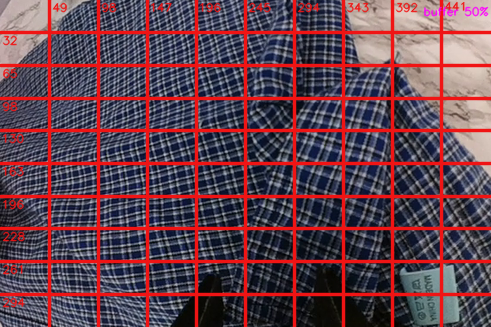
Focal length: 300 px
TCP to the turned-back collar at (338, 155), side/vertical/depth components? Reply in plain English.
Reaching the turned-back collar at (338, 155) means the fingers travel 0.026 meters right, 0.036 meters up and 0.028 meters forward.
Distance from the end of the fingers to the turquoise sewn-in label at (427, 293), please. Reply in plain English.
The gap between the jaw tips and the turquoise sewn-in label at (427, 293) is about 0.061 meters.
